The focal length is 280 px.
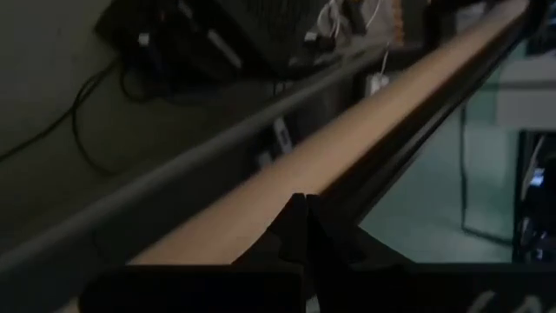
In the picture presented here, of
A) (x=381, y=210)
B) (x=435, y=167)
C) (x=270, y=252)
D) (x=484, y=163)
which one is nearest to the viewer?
(x=270, y=252)

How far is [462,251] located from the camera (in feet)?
1.216

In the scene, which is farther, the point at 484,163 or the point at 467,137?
the point at 484,163

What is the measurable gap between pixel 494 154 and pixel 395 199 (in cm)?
29.2

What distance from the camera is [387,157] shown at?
154 mm

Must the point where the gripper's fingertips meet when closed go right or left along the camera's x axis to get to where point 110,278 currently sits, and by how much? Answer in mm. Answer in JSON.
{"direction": "left", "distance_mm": 32}

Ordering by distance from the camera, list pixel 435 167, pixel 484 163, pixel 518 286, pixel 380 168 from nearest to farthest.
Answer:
pixel 518 286 → pixel 380 168 → pixel 435 167 → pixel 484 163

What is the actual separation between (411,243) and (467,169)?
0.481 ft

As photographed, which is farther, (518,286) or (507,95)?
(507,95)

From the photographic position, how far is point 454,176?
1.010ft

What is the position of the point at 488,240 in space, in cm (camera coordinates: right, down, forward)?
(34.6, 13.5, 46.3)

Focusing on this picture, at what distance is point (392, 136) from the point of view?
0.159 meters

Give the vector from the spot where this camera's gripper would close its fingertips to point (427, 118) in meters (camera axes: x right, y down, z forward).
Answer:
(0.084, -0.045, 0.068)

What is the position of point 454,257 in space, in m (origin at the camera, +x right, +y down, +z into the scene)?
(0.220, 0.124, 0.351)

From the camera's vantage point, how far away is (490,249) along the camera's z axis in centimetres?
48.4

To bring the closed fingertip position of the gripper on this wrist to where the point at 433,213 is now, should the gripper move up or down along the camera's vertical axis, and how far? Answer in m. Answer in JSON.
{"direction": "down", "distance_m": 0.036}

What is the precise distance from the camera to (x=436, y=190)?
10.93 inches

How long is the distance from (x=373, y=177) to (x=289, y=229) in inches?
3.33

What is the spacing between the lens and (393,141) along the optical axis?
0.522ft

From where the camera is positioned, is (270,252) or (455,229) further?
(455,229)

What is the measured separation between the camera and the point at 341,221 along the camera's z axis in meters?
0.080

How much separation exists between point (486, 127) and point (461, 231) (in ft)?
0.447

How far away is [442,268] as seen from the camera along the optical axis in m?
0.036

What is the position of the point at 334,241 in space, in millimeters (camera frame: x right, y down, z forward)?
(13, 20, 68)

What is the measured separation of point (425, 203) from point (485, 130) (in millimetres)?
172

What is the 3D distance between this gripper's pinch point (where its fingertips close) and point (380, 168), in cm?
6.0
